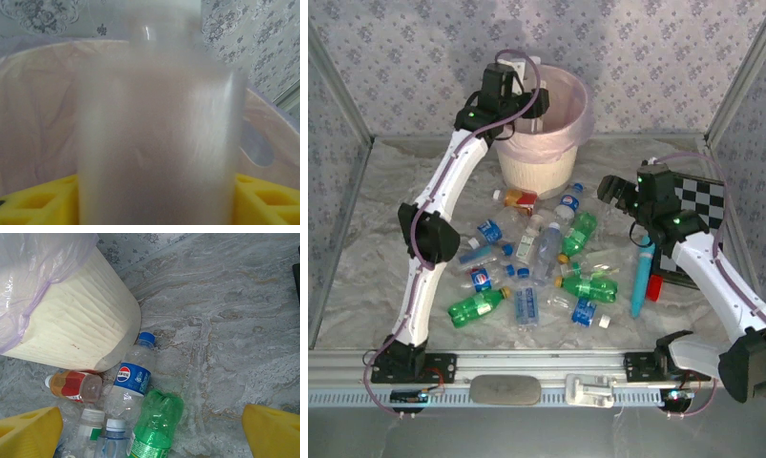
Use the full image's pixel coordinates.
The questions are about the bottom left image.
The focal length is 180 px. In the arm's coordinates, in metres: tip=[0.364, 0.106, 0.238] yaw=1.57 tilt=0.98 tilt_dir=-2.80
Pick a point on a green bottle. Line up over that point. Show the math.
Green bottle: pixel (157, 425)
Going straight down, the gripper lands at: (219, 426)
Gap right in the image ≈ -0.073 m
Gap up in the image ≈ 0.002 m
Image right, in the arm's axes = (cos(yaw), sin(yaw)) = (cos(1.57), sin(1.57)) = (0.001, 1.000)
Image up, in the arm's axes = (-sin(yaw), cos(yaw)) = (-1.000, 0.001)
Move = gap right × image right + gap up × image up = -0.073 × (0.001, 1.000) + 0.002 × (-1.000, 0.001) = (-0.002, -0.073) m
Goal = tip + move = (0.364, 0.106) + (-0.002, -0.073) = (0.362, 0.033) m
Distance to move = √((-0.002)² + (-0.073)²) = 0.073 m
Lined up before moving (within 0.02 m)? 0.073 ≥ 0.02, so no
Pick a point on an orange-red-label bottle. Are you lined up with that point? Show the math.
Orange-red-label bottle: pixel (72, 385)
Going straight down, the gripper lands at: (219, 426)
Gap right in the image ≈ -0.242 m
Gap up in the image ≈ 0.076 m
Image right, in the arm's axes = (cos(yaw), sin(yaw)) = (cos(1.57), sin(1.57)) = (0.001, 1.000)
Image up, in the arm's axes = (-sin(yaw), cos(yaw)) = (-1.000, 0.001)
Move = gap right × image right + gap up × image up = -0.242 × (0.001, 1.000) + 0.076 × (-1.000, 0.001) = (-0.076, -0.242) m
Goal = tip + move = (0.364, 0.106) + (-0.076, -0.242) = (0.288, -0.136) m
Distance to move = √((-0.076)² + (-0.242)²) = 0.254 m
Lined up (within 0.02 m)? 0.254 ≥ 0.02, so no
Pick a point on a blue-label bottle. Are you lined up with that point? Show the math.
Blue-label bottle: pixel (133, 378)
Going straight down, the gripper lands at: (219, 426)
Gap right in the image ≈ -0.112 m
Gap up in the image ≈ 0.074 m
Image right, in the arm's axes = (cos(yaw), sin(yaw)) = (cos(1.57), sin(1.57)) = (0.001, 1.000)
Image up, in the arm's axes = (-sin(yaw), cos(yaw)) = (-1.000, 0.001)
Move = gap right × image right + gap up × image up = -0.112 × (0.001, 1.000) + 0.074 × (-1.000, 0.001) = (-0.074, -0.112) m
Goal = tip + move = (0.364, 0.106) + (-0.074, -0.112) = (0.290, -0.006) m
Distance to move = √((-0.074)² + (-0.112)²) = 0.134 m
Lined up (within 0.02 m)? 0.134 ≥ 0.02, so no
